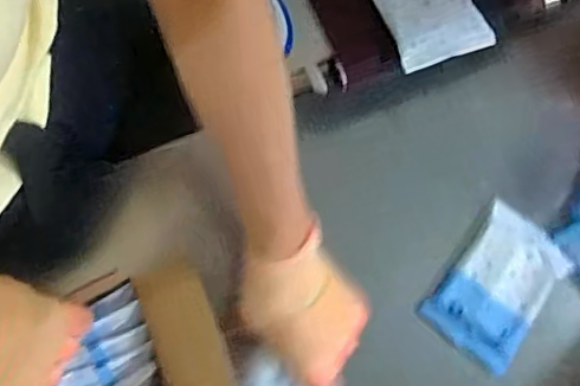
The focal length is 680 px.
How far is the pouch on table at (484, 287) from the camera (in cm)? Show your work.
Opposite edges: (542, 228), (455, 347)
Real size ≈ 13.6 cm
Size in the image = √((542 - 455)² + (347 - 228)²) = 147 px
Depth = focal length · real size / size in the image = 680 · 13.6 / 147 = 62.9 cm
